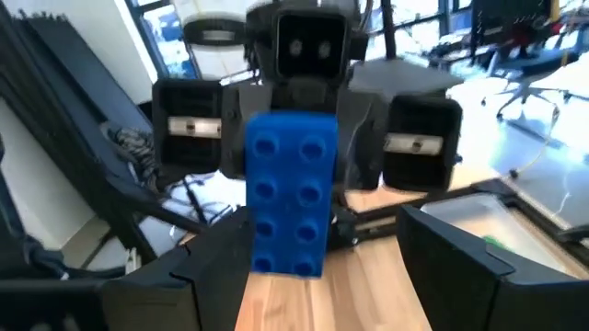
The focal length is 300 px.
(1) How far should I advance the hand so its fingertips are level with the blue block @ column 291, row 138?
Solution: 0.007 meters
